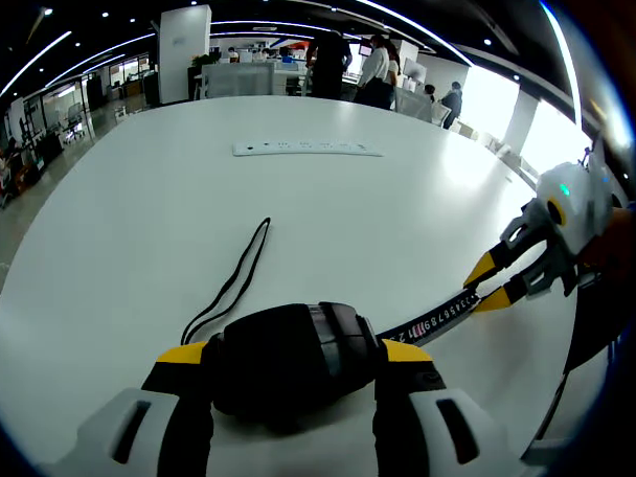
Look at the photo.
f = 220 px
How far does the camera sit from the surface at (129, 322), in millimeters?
about 123 millimeters
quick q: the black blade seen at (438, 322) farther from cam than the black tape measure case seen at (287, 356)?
yes
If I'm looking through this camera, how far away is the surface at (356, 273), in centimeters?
about 19.7 centimeters
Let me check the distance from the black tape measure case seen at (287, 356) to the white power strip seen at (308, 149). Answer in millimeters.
about 354 millimeters
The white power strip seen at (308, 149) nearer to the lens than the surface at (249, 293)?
no
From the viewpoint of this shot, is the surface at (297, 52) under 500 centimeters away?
yes
